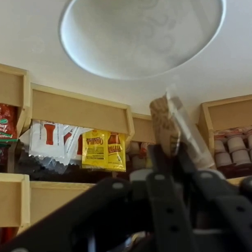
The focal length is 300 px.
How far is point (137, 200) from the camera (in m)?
0.12
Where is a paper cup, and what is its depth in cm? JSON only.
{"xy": [142, 25], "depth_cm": 21.4}
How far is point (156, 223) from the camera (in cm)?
9.1
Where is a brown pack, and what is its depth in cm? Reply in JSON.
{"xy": [164, 127], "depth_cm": 16.1}
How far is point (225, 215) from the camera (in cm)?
9.5
